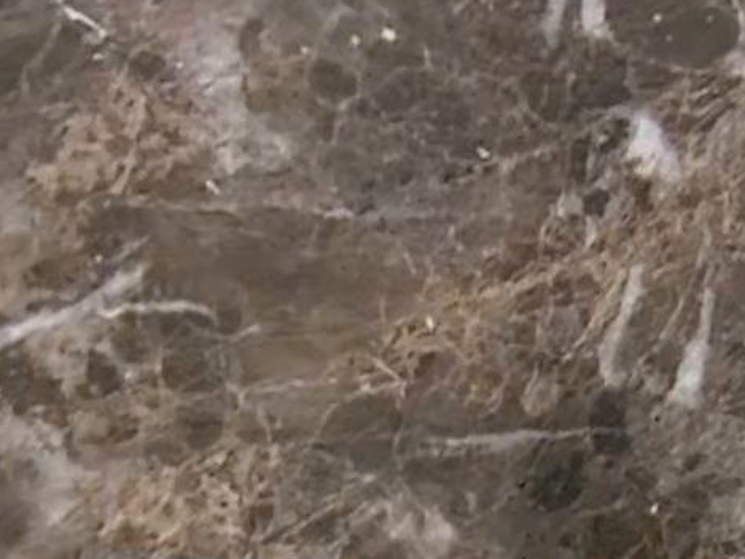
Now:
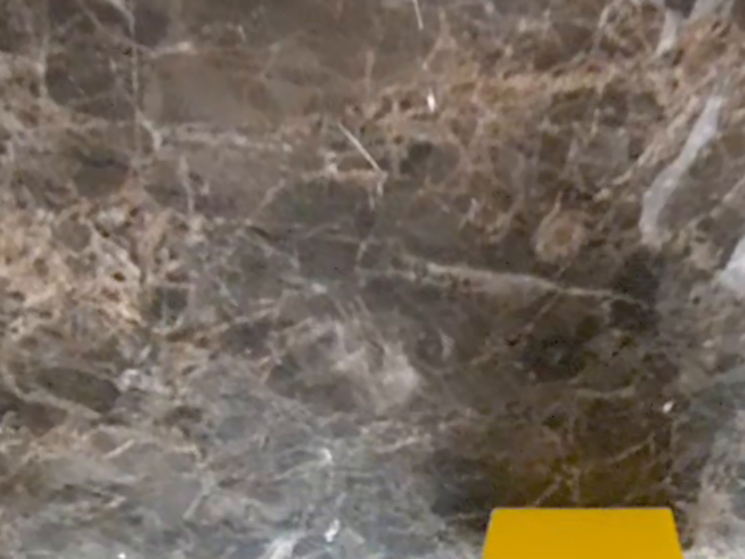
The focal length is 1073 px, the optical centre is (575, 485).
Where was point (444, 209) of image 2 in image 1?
[452, 396]
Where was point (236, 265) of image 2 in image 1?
[306, 475]
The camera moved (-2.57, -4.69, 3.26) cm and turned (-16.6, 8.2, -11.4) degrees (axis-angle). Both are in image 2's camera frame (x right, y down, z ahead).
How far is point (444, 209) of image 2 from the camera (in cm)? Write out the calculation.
Match in image 1: (452, 396)
Lens distortion: small, but non-square pixels can throw off triangulation
Estimated depth ≈ 17.5 cm
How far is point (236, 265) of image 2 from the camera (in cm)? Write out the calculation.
Match in image 1: (306, 475)
Lens distortion: small, but non-square pixels can throw off triangulation
Estimated depth ≈ 17.7 cm
